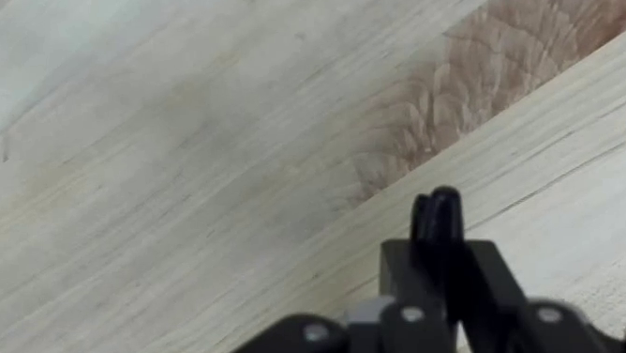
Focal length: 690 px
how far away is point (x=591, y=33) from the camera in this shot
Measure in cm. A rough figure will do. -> 28 centimetres, roughly.
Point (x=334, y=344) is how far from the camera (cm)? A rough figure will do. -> Looks like 12 centimetres.
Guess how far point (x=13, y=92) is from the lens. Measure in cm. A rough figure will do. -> Its depth is about 33 centimetres.
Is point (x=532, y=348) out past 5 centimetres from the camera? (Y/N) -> Y
